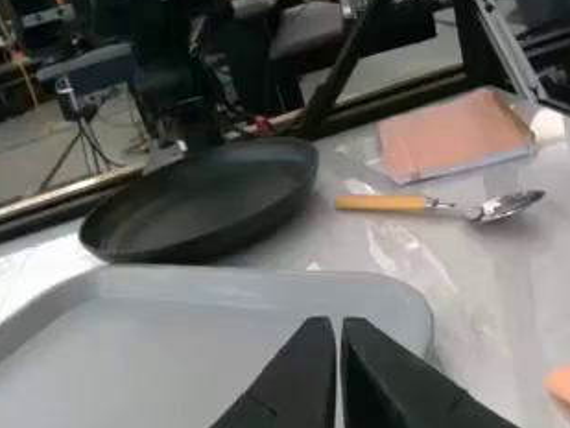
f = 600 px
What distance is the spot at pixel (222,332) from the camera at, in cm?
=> 44.8 centimetres
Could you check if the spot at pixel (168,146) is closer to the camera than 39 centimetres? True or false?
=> false
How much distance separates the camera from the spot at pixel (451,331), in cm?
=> 38.8 centimetres
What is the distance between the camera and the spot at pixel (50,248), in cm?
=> 76.9 centimetres
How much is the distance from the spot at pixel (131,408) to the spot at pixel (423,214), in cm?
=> 30.1 centimetres
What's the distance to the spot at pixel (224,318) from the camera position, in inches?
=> 18.4 inches
